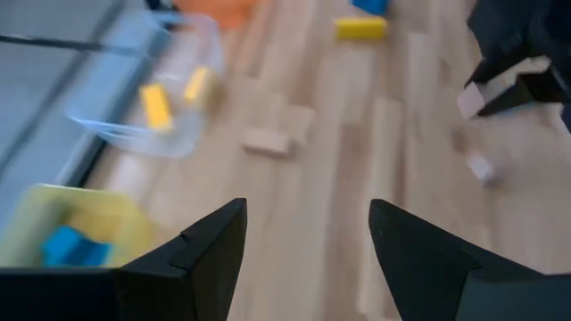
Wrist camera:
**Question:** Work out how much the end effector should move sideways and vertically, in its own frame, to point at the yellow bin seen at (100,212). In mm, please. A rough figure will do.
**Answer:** left: 245 and down: 125

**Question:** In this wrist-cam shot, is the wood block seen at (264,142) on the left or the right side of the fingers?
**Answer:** left

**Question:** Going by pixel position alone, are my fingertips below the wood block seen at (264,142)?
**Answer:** yes

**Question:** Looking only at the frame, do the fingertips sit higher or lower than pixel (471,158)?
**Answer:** lower

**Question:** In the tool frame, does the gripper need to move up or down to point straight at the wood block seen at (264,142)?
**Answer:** down

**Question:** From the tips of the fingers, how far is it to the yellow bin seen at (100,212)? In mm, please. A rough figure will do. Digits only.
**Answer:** 351

